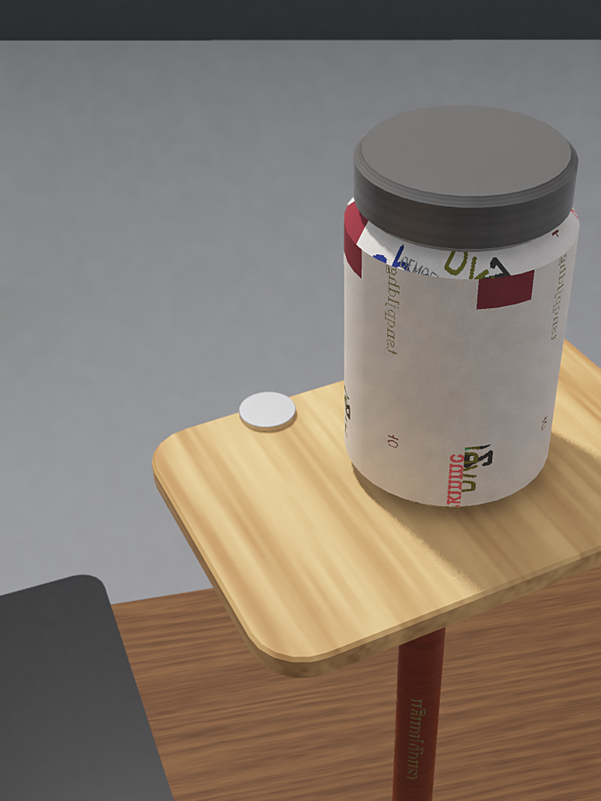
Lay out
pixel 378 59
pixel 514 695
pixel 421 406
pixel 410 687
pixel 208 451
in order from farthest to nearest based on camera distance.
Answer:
1. pixel 378 59
2. pixel 514 695
3. pixel 410 687
4. pixel 208 451
5. pixel 421 406

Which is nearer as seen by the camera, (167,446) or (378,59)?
(167,446)

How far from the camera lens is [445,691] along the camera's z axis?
1.867 ft

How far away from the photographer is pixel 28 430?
2049 millimetres

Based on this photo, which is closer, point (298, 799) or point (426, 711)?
point (426, 711)

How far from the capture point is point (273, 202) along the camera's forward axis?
2.705 m

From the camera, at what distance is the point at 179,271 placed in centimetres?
246.8

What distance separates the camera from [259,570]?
31.4cm

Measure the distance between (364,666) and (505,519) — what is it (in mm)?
276

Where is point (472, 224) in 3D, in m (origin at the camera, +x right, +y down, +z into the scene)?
(0.040, -0.042, 0.271)

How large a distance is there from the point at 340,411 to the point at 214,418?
170.5 centimetres

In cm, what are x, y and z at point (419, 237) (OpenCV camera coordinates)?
(2.9, -3.9, 27.7)

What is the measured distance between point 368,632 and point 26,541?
1605 millimetres

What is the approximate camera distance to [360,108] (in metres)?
3.122

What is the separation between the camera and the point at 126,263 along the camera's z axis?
250.2cm

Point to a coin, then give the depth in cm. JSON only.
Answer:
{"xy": [267, 411], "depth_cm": 36.6}

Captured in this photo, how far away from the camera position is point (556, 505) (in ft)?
1.087

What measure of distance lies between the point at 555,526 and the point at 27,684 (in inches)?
13.62
